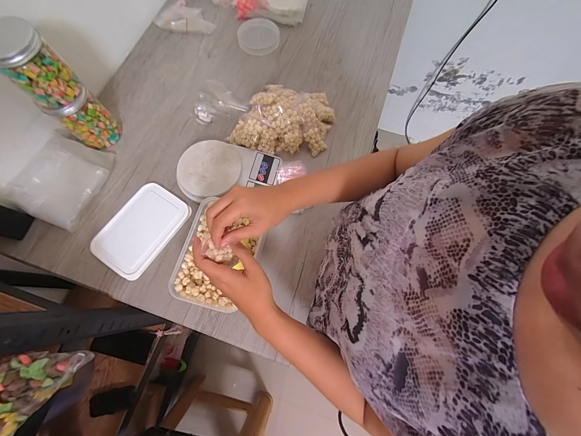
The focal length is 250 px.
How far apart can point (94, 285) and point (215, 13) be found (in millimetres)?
770

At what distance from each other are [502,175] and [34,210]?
0.760 m

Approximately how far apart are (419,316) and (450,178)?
4.83 inches

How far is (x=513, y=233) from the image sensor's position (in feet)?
0.574

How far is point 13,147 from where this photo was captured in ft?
1.660

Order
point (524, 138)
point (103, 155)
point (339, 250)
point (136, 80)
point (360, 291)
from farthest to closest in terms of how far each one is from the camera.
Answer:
point (136, 80)
point (103, 155)
point (339, 250)
point (360, 291)
point (524, 138)

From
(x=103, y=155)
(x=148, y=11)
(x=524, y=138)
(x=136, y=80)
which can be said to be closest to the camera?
(x=524, y=138)

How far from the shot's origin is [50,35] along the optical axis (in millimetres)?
545

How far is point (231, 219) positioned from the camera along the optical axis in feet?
0.970

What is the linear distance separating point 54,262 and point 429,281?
0.669 m

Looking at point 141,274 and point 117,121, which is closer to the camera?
point 141,274

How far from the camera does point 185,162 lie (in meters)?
0.550

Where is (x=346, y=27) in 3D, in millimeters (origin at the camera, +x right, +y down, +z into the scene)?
(157, -535, 714)

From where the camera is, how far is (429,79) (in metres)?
1.053

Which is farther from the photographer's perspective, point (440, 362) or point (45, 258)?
point (45, 258)

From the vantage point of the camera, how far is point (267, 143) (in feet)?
1.883

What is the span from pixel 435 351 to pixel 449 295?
1.82 inches

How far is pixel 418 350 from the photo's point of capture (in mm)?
211

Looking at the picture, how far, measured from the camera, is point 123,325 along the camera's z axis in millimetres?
527

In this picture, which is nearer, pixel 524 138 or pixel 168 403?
pixel 524 138

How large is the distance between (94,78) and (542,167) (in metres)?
0.877

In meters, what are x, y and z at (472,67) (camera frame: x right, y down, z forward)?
(0.689, -0.571, 0.963)

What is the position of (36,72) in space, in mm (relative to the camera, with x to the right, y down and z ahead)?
(-418, -240, 417)
